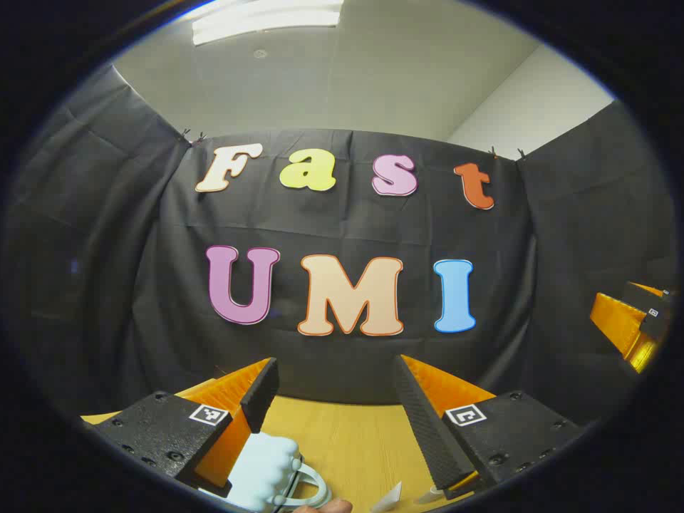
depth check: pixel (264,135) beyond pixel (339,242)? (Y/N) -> Y
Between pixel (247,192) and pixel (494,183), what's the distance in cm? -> 118.5cm
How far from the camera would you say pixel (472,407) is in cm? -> 6.2cm
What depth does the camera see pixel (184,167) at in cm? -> 94.0cm
